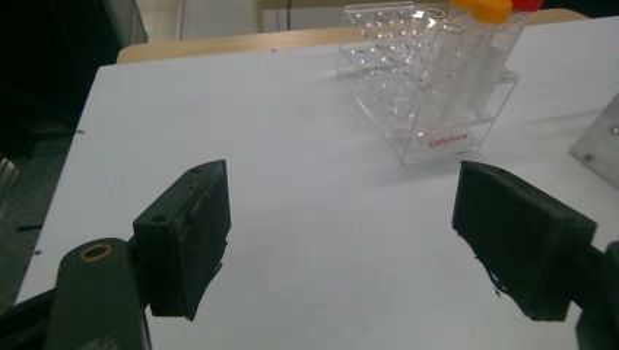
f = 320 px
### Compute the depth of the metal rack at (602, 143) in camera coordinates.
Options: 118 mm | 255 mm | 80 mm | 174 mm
255 mm

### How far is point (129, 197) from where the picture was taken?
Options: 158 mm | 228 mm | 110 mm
228 mm

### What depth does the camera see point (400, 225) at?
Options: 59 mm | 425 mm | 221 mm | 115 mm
221 mm

